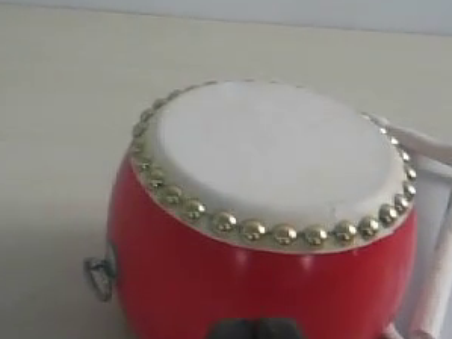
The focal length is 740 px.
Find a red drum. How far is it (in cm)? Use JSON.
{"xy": [263, 197], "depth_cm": 28.0}
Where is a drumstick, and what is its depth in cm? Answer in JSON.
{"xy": [434, 298], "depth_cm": 38.4}
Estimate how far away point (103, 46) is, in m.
0.610
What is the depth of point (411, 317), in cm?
39.0
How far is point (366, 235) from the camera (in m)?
0.283
